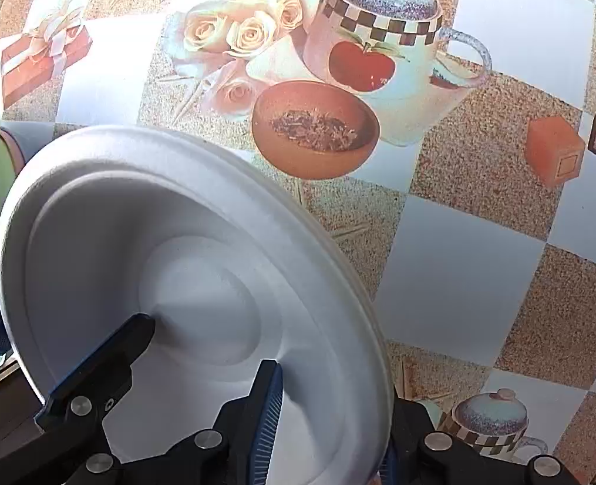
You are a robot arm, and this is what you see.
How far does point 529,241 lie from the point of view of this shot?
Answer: 161 mm
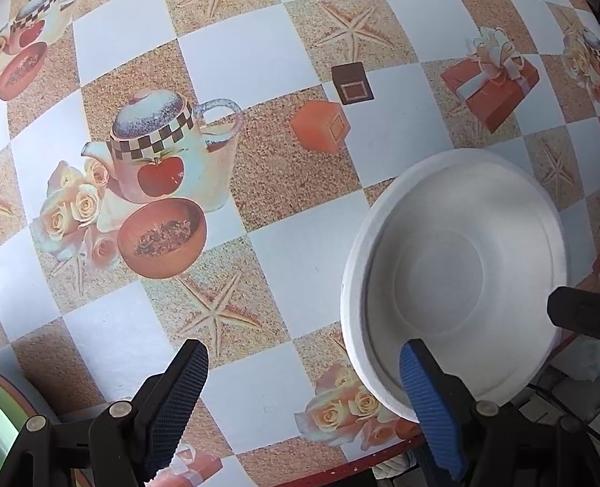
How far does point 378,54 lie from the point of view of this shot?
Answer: 178 mm
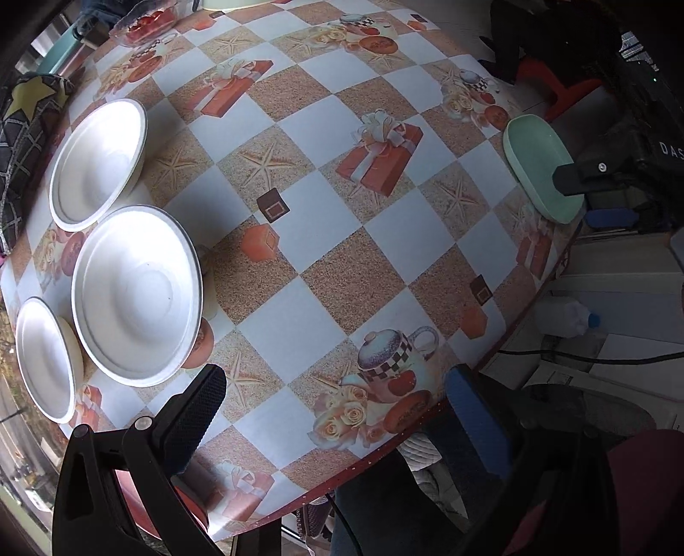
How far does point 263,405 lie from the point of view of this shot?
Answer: 181 mm
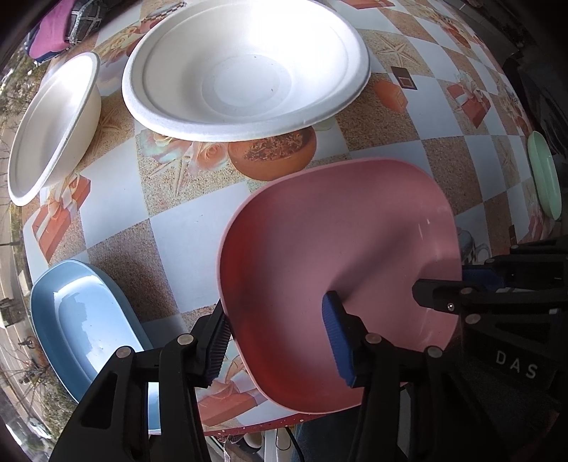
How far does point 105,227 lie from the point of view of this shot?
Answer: 167 mm
